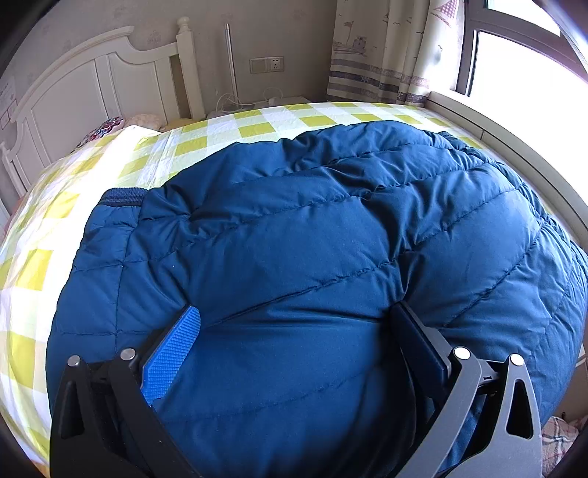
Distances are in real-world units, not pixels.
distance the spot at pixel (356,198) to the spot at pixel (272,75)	45.5 inches.
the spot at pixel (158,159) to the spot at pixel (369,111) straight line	17.1 inches.
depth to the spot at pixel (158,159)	11.9 inches.
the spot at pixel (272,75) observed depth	36.5 inches.
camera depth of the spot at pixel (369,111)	16.7 inches.
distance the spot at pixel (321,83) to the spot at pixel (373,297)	51.0 inches.
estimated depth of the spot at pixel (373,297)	4.0 inches.
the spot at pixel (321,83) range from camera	40.3 inches.
